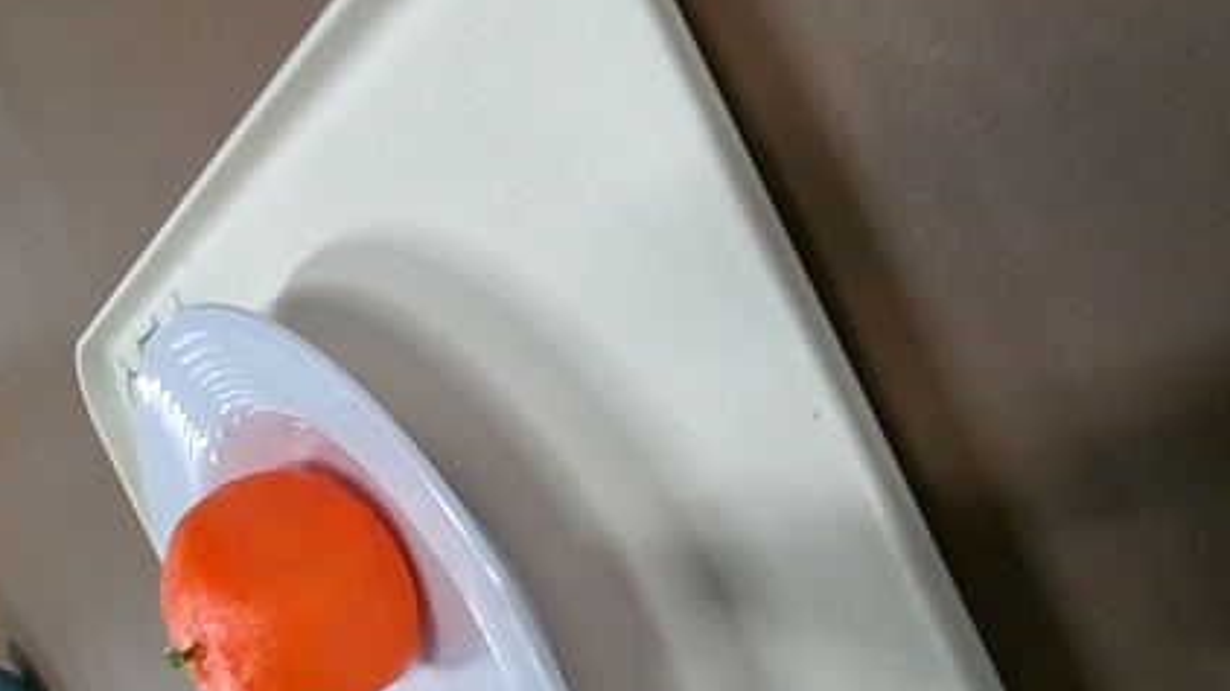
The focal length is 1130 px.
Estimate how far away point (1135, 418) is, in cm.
16.1
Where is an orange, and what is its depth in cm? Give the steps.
Pixel: (287, 578)
Edge pixels: (175, 647), (402, 547)
Size in pixels = sqrt((402 - 175)^2 + (647 - 547)^2) = 248 px
Physical size: about 6.3 cm
Depth = focal length * physical size / size in pixels = 1130 * 6.3 / 248 = 28.7 cm
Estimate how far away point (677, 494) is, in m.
0.23
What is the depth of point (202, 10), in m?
0.31
